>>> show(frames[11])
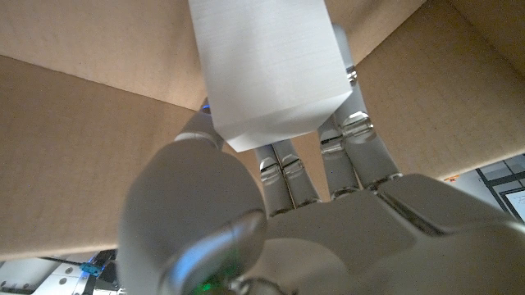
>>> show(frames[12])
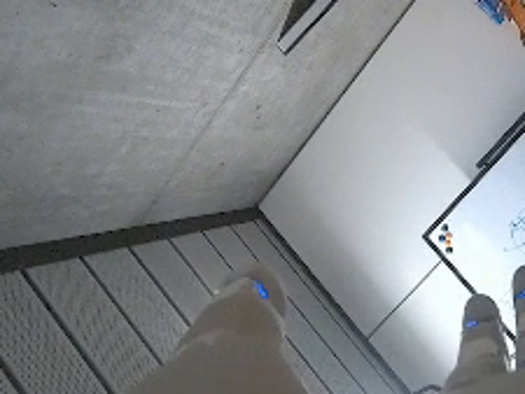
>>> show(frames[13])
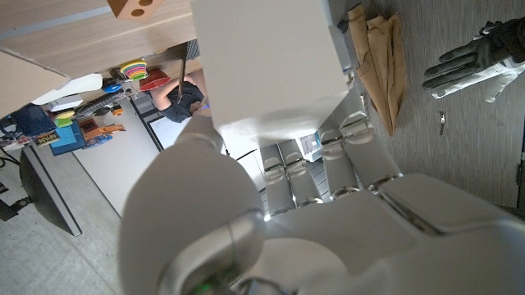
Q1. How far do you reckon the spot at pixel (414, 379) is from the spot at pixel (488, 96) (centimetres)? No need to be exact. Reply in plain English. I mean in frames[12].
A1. The actual distance between the spot at pixel (414, 379) and the spot at pixel (488, 96) is close to 129 cm.

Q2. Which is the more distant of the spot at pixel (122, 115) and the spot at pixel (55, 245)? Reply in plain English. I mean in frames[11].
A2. Between the spot at pixel (122, 115) and the spot at pixel (55, 245), the one lying at greater depth is the spot at pixel (122, 115).

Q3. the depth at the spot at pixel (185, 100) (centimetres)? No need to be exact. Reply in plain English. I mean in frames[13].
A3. The distance between the lens and the spot at pixel (185, 100) is 157 cm.

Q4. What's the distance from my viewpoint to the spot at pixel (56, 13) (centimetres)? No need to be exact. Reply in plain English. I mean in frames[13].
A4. The camera is separated from the spot at pixel (56, 13) by 29 cm.

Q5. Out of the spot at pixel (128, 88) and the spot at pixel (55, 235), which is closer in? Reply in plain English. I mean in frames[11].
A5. For the spot at pixel (128, 88) versus the spot at pixel (55, 235), closer to the camera is the spot at pixel (55, 235).

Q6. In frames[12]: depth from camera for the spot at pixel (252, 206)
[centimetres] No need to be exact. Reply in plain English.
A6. From where the picture was taken, the spot at pixel (252, 206) is about 285 cm away.

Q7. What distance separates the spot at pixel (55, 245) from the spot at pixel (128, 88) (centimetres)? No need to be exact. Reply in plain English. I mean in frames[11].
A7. The real-world distance between the spot at pixel (55, 245) and the spot at pixel (128, 88) is approximately 13 cm.

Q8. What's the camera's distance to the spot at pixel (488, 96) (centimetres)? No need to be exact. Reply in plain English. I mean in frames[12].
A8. The distance from the camera to the spot at pixel (488, 96) is 214 cm.

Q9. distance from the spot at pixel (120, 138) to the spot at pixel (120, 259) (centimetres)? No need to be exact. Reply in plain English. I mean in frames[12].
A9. The 3D distance between the spot at pixel (120, 138) and the spot at pixel (120, 259) comes to 47 cm.

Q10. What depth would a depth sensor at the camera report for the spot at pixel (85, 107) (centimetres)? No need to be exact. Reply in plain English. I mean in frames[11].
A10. Relative to the camera, the spot at pixel (85, 107) sits at a depth of 16 cm.

